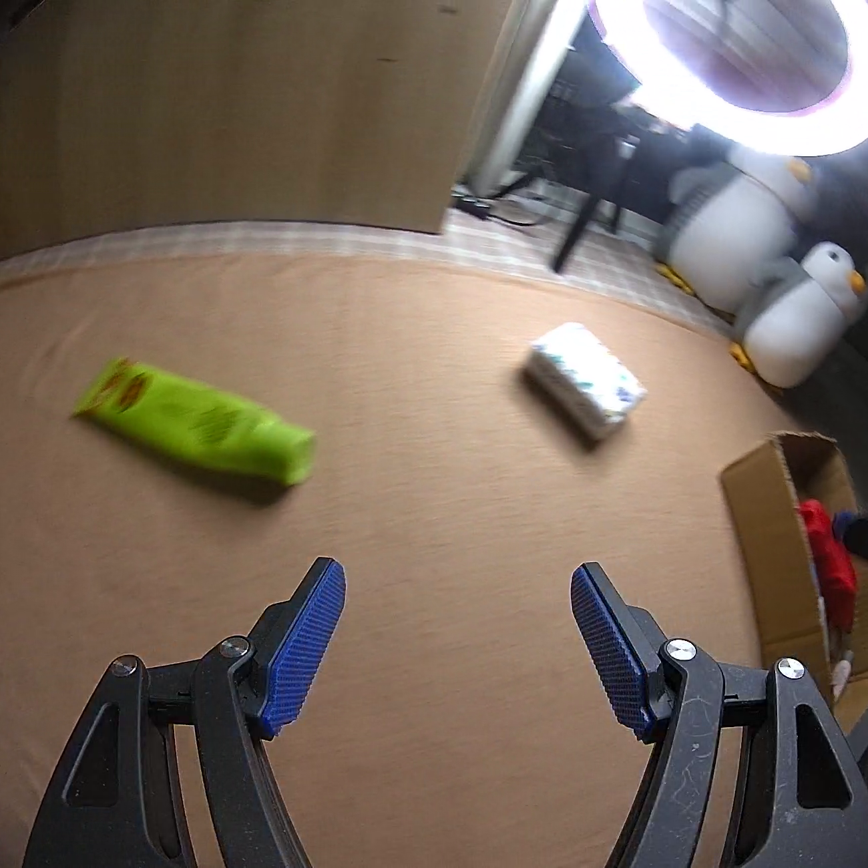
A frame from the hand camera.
> Is the right half of the image free of the lime-green snack tube?
Yes.
> From the camera's viewpoint, on which side of the lime-green snack tube is the white printed tissue pack located: right or left?
Right.
